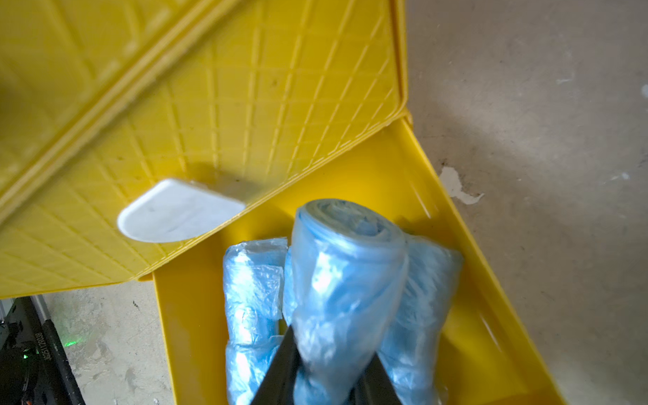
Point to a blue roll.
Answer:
(349, 267)

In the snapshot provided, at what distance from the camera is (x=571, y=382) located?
0.412 feet

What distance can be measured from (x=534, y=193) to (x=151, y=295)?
34.2cm

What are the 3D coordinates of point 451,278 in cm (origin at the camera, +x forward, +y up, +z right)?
(12.1, -3.6, 6.5)

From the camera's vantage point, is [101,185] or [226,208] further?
[226,208]

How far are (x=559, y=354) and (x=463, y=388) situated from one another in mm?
53

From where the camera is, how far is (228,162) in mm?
85

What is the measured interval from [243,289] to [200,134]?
0.119 m

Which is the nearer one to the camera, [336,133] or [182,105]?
[182,105]

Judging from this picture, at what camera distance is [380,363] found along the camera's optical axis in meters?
0.072

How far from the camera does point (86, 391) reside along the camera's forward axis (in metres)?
0.265

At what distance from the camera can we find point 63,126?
5.1cm

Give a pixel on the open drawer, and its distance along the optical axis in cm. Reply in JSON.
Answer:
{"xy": [481, 318], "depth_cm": 14.4}

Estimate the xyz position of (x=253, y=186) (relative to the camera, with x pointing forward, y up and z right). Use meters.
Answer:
(0.106, 0.007, -0.032)

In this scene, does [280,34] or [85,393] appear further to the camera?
[85,393]

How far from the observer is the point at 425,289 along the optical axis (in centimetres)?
11.9

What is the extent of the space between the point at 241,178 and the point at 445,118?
0.149 m

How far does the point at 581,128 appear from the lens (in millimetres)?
140

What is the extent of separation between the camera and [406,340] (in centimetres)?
12.0
